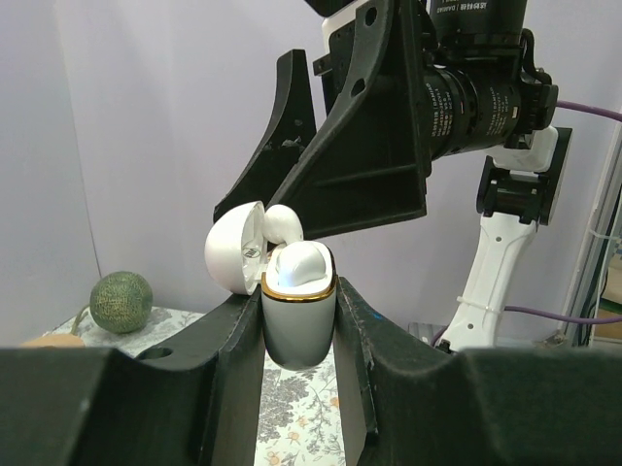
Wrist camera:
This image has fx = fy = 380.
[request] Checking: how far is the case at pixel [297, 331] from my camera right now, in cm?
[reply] 11
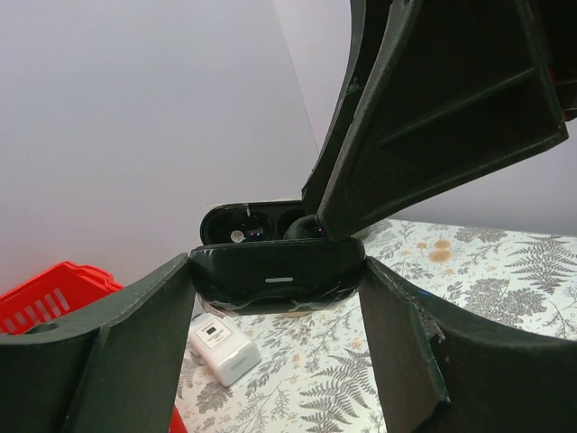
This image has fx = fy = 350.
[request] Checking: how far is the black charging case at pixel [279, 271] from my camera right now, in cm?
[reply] 13
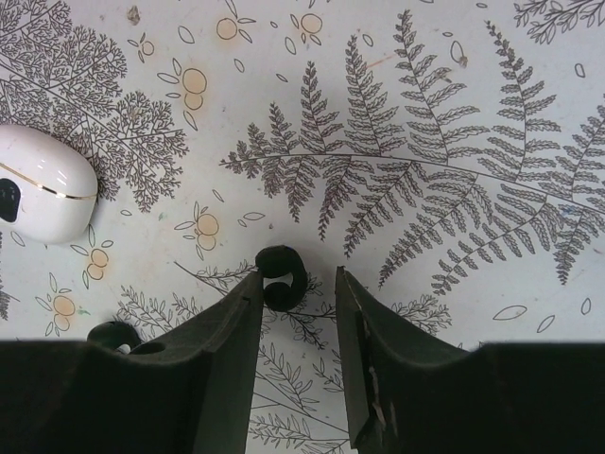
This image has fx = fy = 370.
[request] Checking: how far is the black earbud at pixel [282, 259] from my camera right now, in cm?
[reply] 16
